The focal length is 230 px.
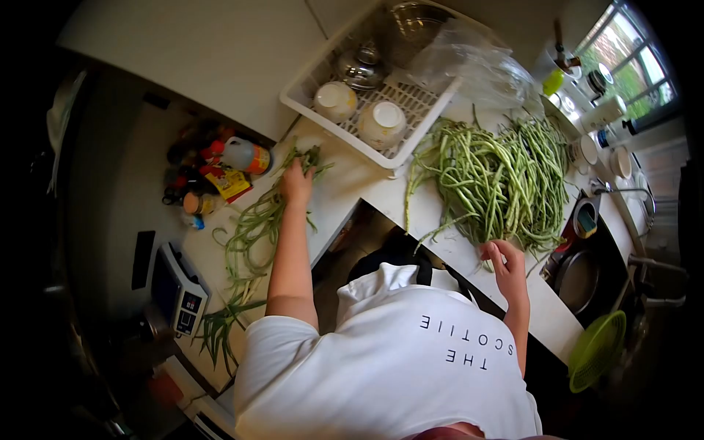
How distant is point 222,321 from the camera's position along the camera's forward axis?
706mm

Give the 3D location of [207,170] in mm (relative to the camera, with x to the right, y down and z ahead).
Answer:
(-458, -143, 589)

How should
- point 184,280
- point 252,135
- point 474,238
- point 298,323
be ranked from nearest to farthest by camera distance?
point 298,323 < point 474,238 < point 252,135 < point 184,280

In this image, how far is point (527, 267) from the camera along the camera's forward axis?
47.2 cm

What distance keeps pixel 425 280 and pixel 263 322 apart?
0.988 feet

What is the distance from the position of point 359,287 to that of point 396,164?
27.1cm

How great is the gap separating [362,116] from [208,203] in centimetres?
59.1

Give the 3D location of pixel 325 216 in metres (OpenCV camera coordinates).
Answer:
(-0.076, 0.002, 0.605)

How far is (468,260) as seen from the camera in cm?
51.5

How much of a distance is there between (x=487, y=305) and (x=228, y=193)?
0.845 meters

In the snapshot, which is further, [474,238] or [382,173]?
[382,173]

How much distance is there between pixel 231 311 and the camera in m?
0.684

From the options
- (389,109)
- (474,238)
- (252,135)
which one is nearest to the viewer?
(389,109)

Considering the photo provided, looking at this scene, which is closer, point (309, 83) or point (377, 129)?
point (377, 129)

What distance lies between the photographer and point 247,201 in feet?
2.206

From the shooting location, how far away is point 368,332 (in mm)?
227

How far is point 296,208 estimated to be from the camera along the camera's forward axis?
19.08 inches

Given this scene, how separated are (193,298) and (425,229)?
86.3 centimetres

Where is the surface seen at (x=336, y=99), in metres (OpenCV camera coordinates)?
(-0.040, -0.278, 0.486)

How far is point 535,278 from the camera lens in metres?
0.464

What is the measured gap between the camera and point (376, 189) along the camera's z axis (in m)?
0.585

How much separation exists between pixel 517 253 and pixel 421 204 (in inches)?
11.26

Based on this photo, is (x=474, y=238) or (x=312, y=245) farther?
(x=312, y=245)
